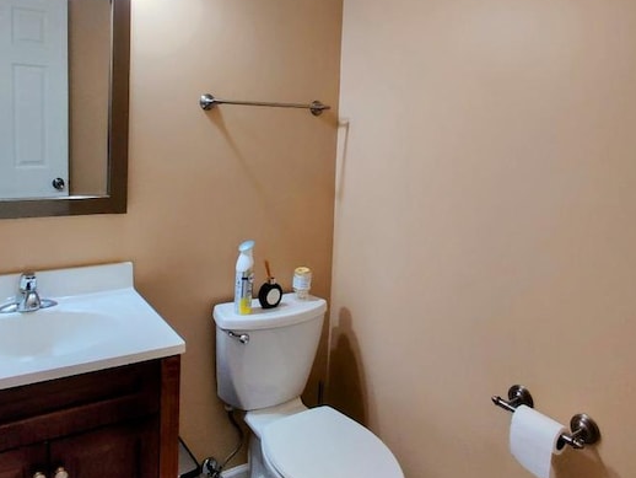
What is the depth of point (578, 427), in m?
1.321
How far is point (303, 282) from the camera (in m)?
1.945
